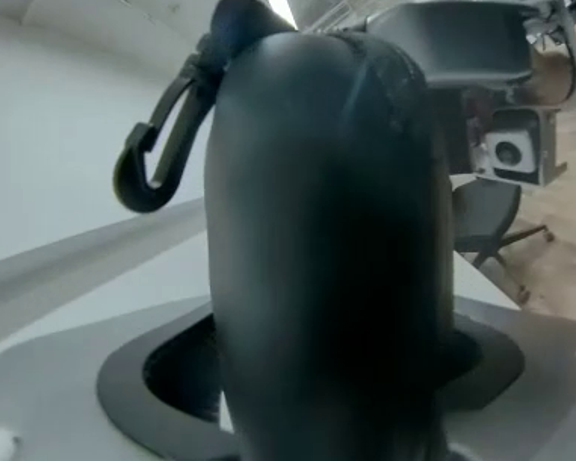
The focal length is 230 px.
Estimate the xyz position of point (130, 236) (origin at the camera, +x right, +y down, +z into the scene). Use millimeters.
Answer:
(-702, 48, 955)

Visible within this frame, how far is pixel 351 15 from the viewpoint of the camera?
2.653m

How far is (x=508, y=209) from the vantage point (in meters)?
0.665

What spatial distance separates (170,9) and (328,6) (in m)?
2.599

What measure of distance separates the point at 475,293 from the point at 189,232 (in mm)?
1314

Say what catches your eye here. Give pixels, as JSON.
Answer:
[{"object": "case", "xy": [327, 300]}]

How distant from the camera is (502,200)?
2.344ft

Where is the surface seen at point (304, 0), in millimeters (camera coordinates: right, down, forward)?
(121, -3182, 2221)

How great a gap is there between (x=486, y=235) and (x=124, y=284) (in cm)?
139.1

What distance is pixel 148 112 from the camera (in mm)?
1406

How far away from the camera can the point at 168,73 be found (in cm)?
202.9

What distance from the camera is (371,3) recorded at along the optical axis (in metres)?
2.517

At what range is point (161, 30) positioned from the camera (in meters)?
1.512

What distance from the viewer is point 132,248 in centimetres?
92.5
